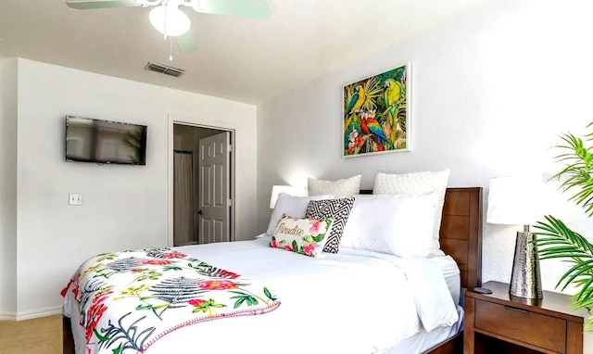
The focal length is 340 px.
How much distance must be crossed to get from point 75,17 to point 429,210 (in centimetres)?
274

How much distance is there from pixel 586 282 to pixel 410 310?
73cm

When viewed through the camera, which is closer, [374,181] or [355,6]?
[355,6]

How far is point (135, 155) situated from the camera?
3629mm

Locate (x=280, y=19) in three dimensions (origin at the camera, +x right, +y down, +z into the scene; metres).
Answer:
(-0.12, -1.12, 2.41)

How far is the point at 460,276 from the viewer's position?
2217 mm

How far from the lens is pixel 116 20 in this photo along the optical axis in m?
2.42

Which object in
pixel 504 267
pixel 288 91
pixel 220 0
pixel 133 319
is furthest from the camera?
pixel 288 91

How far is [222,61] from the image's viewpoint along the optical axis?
124 inches

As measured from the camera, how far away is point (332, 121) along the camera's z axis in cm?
340

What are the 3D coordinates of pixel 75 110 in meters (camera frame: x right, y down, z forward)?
(-2.18, -0.65, 3.34)

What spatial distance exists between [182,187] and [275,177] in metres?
2.63

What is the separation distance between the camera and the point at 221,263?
186 centimetres

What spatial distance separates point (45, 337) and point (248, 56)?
2865 millimetres

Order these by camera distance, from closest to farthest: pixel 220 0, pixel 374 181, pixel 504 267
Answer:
pixel 220 0 → pixel 504 267 → pixel 374 181

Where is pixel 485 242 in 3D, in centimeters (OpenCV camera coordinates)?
(123, 43, 221)

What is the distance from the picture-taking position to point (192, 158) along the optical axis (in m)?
6.27

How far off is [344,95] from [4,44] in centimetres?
291

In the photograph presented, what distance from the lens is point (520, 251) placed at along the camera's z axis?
1803mm

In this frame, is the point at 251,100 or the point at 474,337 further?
the point at 251,100

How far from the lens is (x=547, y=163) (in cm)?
196

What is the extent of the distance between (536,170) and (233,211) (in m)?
3.37

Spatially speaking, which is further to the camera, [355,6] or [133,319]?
[355,6]
